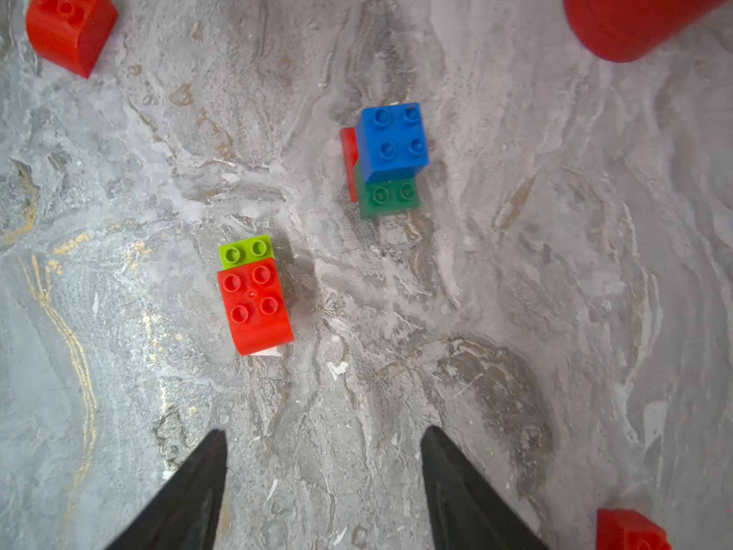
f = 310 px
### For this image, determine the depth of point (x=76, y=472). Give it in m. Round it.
It's about 0.17 metres away.

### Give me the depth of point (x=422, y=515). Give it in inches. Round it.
Roughly 9 inches from the viewpoint.

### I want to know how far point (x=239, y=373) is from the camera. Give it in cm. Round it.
Maybe 19 centimetres.

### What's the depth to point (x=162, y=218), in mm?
Its depth is about 186 millimetres.

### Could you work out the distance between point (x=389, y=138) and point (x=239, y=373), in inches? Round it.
approx 6 inches

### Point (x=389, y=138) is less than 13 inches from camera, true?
yes

